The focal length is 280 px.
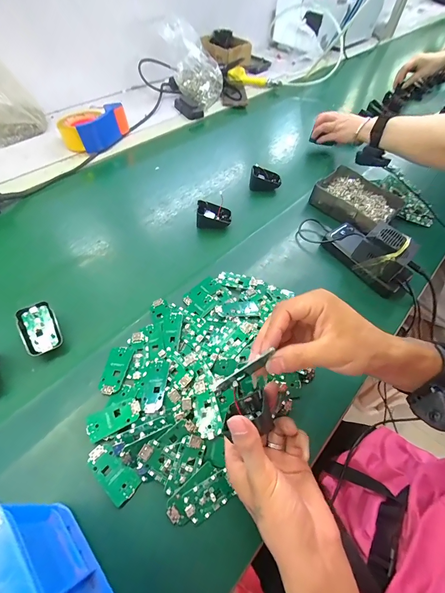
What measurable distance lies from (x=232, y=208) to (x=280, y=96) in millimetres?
673

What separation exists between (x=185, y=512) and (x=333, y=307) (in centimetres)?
26.3

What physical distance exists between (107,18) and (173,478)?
1.200 meters

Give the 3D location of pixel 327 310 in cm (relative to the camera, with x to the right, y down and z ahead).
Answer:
(9.4, 1.3, 25.3)

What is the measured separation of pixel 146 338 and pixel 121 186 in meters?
0.523

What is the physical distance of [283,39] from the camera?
1.194 metres

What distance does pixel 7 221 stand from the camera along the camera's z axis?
594 millimetres

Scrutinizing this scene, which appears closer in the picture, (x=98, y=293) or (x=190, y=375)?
(x=190, y=375)

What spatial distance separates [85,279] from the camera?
2.507 ft

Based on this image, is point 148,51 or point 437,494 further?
point 148,51

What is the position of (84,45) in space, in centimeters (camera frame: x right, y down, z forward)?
(-43.5, -79.1, 89.2)

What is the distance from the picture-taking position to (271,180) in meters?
0.636

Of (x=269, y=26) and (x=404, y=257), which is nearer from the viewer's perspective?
(x=404, y=257)

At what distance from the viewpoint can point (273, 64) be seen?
1.226 meters

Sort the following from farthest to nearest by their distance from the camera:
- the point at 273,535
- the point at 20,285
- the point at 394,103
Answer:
the point at 394,103 → the point at 20,285 → the point at 273,535

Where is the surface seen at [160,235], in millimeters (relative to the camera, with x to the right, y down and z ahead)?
(-170, -167, 772)

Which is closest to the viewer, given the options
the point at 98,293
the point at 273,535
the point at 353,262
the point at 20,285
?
the point at 273,535

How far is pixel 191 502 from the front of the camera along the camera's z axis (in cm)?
30.3

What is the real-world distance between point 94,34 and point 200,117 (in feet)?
1.490

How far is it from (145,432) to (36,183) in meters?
0.573

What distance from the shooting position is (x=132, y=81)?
0.952 metres

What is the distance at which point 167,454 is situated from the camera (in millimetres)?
317

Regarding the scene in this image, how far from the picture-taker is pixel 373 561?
32.2 cm
